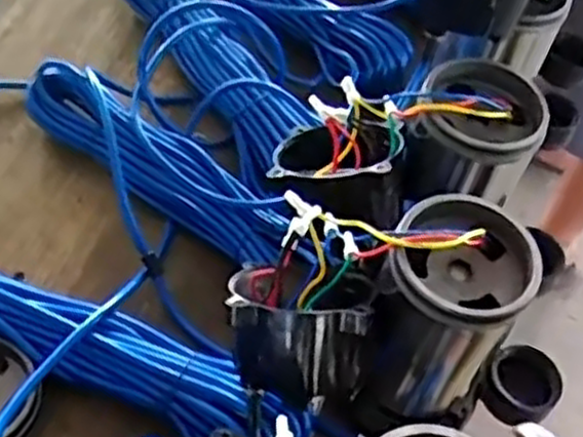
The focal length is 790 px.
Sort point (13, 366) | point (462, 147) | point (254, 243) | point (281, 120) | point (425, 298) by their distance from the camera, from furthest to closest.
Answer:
point (281, 120) > point (254, 243) > point (13, 366) > point (462, 147) > point (425, 298)

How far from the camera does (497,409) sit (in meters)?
0.60

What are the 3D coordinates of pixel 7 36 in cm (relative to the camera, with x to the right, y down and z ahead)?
(-29.6, -19.0, 82.1)

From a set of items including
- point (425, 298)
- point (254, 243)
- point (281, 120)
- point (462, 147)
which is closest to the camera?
point (425, 298)

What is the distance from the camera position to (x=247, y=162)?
73.3 cm

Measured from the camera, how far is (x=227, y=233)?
666 mm

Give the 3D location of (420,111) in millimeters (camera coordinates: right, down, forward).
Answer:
(90, -75, 553)

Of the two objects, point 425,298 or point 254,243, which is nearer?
point 425,298

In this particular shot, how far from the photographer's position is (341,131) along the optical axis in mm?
565

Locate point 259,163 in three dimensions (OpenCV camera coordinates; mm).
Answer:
(-30, -50, 724)

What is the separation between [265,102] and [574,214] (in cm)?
123.5

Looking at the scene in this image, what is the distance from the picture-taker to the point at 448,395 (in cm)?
58.8

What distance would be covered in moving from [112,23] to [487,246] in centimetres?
49.9

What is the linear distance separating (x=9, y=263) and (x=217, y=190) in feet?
0.60

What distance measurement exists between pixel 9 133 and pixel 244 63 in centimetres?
23.2

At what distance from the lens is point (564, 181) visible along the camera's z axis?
1729 millimetres

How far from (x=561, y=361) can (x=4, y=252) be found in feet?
4.20

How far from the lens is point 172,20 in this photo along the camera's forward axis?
0.79m

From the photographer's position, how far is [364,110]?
0.59m

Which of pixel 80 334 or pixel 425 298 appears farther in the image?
pixel 80 334

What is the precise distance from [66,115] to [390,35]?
0.33 metres

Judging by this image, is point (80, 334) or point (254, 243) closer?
point (80, 334)

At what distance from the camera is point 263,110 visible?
731 mm
